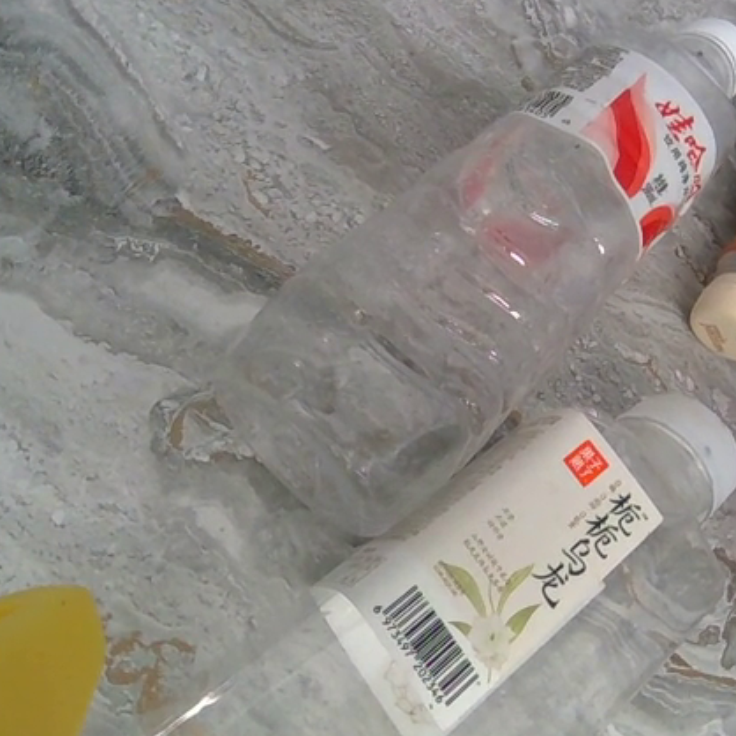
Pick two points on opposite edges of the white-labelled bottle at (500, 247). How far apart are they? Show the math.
True size ~ 5.8 cm
Edges: (426, 173), (582, 329)
Size in the image = sqrt((582 - 426)**2 + (329 - 173)**2) = 221 px
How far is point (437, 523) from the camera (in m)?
0.166
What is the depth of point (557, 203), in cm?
17.8
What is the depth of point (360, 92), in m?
0.239
